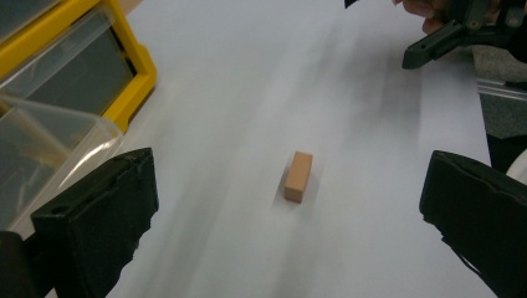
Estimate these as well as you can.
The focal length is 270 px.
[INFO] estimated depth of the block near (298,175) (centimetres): 22
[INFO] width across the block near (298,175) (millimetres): 16
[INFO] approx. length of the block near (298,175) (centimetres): 4
